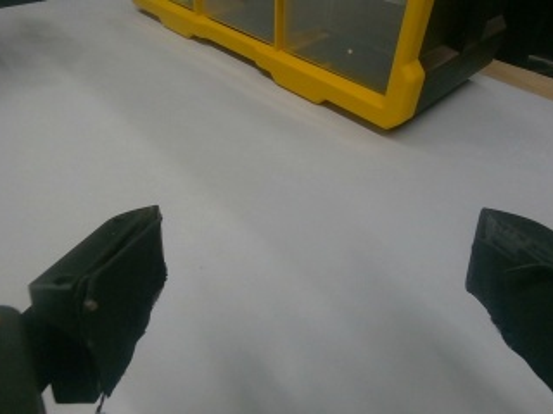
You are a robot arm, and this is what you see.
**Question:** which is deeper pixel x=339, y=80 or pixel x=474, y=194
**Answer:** pixel x=339, y=80

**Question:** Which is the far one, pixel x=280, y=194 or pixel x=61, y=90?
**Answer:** pixel x=61, y=90

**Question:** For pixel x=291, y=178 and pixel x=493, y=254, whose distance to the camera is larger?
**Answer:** pixel x=291, y=178

